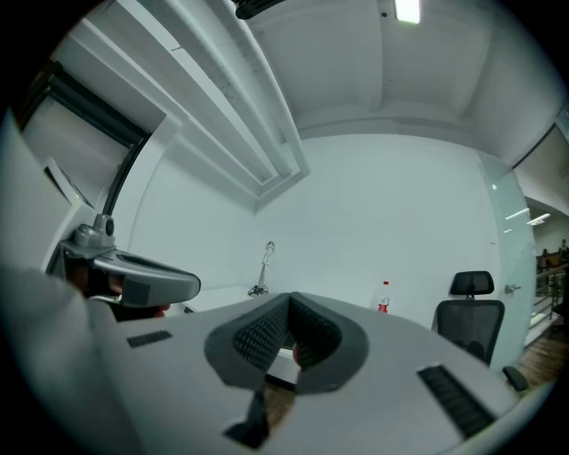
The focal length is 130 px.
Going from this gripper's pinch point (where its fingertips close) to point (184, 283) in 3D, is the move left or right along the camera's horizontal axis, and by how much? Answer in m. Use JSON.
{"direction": "left", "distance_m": 0.094}

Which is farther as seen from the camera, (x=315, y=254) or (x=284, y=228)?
(x=284, y=228)

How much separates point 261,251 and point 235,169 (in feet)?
2.51

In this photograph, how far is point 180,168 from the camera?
0.65 m

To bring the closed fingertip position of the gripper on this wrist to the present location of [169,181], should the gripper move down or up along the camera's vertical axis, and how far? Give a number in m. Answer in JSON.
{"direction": "up", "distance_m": 0.301}

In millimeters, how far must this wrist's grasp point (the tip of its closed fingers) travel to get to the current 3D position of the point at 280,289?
1025

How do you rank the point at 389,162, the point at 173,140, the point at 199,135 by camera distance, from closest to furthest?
the point at 173,140 < the point at 199,135 < the point at 389,162

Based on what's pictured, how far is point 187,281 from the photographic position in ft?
0.36

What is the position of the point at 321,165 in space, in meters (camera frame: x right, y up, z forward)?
(0.337, 0.584, 1.224)

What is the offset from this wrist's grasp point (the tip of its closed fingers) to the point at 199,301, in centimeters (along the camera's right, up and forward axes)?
(-46.2, -35.7, 48.3)

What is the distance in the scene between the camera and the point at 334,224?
40.02 inches

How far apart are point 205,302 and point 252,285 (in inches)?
21.48

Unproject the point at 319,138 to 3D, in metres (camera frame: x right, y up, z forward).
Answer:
(0.373, 0.996, 1.349)

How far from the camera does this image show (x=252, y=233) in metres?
1.29

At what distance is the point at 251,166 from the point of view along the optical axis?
4.084ft

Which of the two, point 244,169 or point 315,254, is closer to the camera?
point 315,254

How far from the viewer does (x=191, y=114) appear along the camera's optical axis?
63.8 centimetres

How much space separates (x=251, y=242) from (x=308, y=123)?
1813 millimetres

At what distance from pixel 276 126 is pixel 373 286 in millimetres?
2066

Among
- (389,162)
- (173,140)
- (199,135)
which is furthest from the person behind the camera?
(389,162)

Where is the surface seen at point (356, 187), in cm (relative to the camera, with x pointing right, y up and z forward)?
(58.1, 31.6, 103.3)

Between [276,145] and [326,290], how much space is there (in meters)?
1.18

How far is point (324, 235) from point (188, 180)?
1028 mm

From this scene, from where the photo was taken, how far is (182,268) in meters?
0.67

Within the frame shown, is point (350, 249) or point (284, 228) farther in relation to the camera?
point (284, 228)

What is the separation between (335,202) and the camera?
3.493 ft

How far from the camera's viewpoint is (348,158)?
44.88 inches
